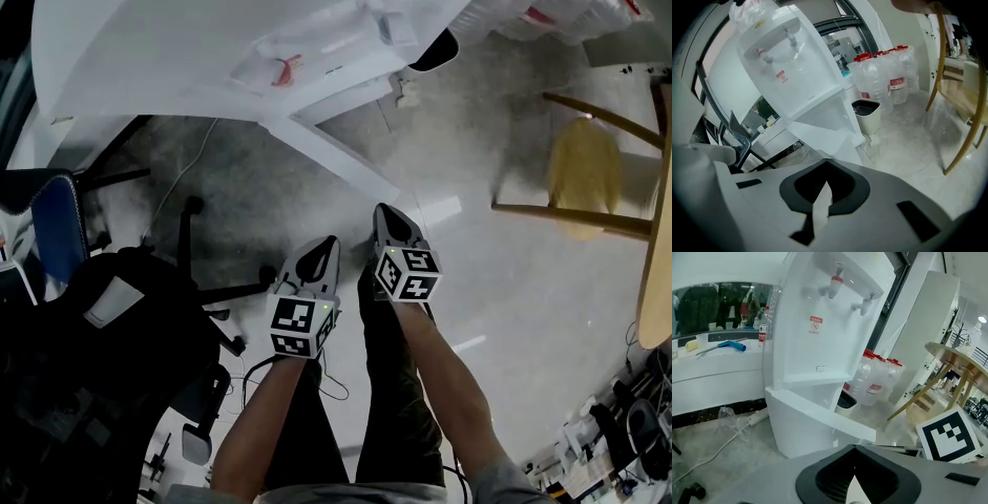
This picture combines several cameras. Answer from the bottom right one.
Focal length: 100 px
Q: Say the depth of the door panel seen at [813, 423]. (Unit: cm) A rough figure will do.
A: The z-distance from the camera to the door panel seen at [813, 423] is 22cm.
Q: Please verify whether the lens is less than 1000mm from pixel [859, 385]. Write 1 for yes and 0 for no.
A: 1
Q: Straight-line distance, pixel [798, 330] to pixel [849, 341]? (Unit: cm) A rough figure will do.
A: The distance of pixel [798, 330] from pixel [849, 341] is about 17cm.
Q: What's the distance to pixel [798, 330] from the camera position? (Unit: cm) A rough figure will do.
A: Looking through the camera, pixel [798, 330] is about 25cm away.
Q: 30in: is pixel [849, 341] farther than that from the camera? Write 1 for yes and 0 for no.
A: 0
